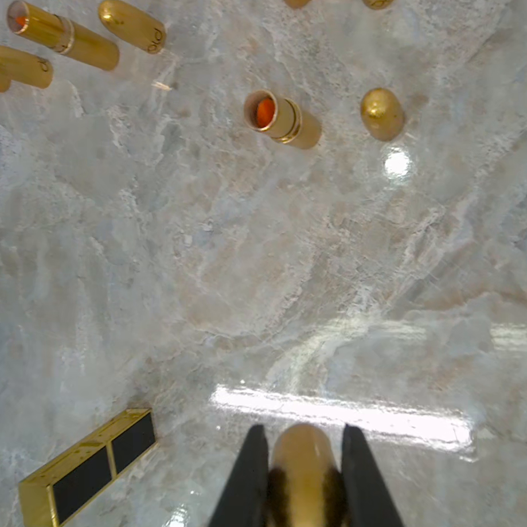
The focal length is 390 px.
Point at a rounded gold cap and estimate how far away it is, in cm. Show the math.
Position in the image: (382, 112)
Edges: (364, 125), (399, 102)
Apparent span = √((399 − 364)² + (125 − 102)²) = 42 px
Physical span ≈ 1.8 cm
Depth = focal length × physical span / apparent span = 390 × 1.8 / 42 = 16.7 cm
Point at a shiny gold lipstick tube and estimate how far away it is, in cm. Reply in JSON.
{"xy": [31, 21], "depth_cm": 20.3}
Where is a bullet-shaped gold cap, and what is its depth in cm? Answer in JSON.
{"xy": [126, 21], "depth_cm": 21.6}
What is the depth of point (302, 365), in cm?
22.6
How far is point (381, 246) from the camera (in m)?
0.208
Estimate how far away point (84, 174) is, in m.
0.269
